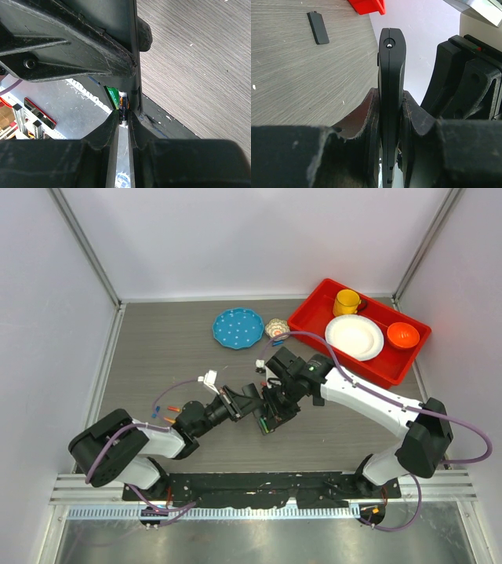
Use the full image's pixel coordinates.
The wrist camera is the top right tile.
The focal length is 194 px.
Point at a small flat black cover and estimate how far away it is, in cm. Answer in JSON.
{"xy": [318, 27], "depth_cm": 34.5}
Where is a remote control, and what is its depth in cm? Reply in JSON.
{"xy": [392, 63], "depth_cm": 9.5}
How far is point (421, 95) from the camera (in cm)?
78.5
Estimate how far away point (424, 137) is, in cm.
4.2
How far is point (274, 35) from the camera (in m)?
0.249
